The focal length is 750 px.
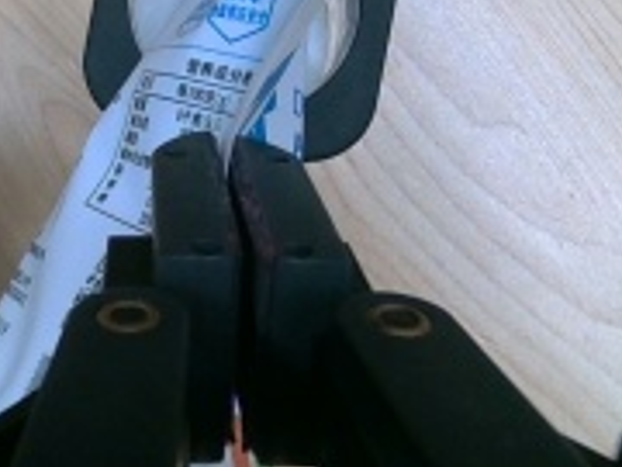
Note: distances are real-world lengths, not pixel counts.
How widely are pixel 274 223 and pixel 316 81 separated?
4.31 inches

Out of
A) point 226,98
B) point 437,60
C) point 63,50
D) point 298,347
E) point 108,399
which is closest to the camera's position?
point 108,399

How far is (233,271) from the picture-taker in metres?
0.079

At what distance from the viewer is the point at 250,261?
3.36 inches

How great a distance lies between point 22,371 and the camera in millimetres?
122

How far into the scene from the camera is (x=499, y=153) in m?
0.281

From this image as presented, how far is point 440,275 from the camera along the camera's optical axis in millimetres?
280

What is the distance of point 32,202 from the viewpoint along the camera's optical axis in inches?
9.98

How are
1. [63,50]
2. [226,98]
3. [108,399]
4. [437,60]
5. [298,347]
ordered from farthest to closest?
[437,60], [63,50], [226,98], [298,347], [108,399]

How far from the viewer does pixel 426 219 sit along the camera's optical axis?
278 mm

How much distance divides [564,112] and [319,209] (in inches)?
8.49

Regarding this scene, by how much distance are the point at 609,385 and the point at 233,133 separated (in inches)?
8.48

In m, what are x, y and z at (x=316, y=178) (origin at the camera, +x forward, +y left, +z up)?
(0.270, -0.001, 0.020)

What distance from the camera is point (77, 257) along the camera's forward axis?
12.6 centimetres

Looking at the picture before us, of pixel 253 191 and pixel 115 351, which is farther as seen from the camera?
pixel 253 191

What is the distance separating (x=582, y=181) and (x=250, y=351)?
0.228 meters

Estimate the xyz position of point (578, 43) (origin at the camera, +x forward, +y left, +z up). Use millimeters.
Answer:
(283, -92, 68)

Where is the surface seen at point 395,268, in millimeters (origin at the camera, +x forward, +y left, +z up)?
(277, -28, -12)

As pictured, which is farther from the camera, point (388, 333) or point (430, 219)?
point (430, 219)

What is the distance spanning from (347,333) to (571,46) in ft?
0.779

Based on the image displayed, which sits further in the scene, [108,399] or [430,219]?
[430,219]

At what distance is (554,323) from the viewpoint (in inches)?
11.34

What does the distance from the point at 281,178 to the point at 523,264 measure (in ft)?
0.667
